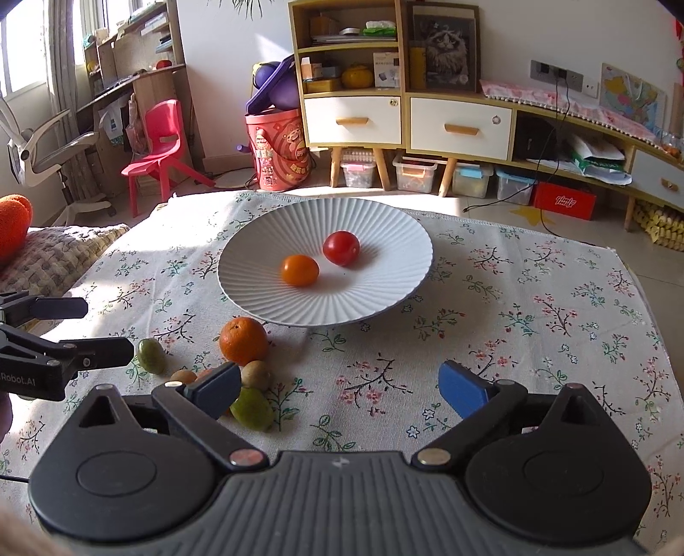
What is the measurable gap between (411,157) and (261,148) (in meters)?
0.62

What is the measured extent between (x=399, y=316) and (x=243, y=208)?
11.92 inches

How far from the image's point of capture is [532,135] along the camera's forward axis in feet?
2.96

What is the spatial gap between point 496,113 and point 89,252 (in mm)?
1196

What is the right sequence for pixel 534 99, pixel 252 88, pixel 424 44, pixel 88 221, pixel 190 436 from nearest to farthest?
pixel 190 436 < pixel 534 99 < pixel 424 44 < pixel 252 88 < pixel 88 221

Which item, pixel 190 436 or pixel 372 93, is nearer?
pixel 190 436

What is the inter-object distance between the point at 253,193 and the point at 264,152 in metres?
0.86

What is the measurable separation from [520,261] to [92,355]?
1.376 feet

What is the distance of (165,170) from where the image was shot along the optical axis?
3.848 ft

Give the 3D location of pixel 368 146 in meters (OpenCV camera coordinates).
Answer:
(0.110, -0.544, 1.113)

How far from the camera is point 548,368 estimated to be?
227mm

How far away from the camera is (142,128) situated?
4.184ft

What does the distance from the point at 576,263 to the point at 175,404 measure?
0.45 meters

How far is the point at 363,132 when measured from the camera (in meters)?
1.08

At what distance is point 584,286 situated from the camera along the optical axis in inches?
11.81

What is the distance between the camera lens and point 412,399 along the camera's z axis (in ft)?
0.73

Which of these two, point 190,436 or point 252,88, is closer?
point 190,436

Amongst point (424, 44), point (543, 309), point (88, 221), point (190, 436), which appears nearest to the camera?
point (190, 436)

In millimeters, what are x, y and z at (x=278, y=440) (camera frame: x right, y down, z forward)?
(-43, 105, 204)

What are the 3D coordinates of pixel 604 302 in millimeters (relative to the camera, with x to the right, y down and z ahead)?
(310, 14, 276)

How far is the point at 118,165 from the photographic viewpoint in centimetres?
158.3

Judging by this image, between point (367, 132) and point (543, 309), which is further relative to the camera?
point (367, 132)

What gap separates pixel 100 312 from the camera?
1.035ft
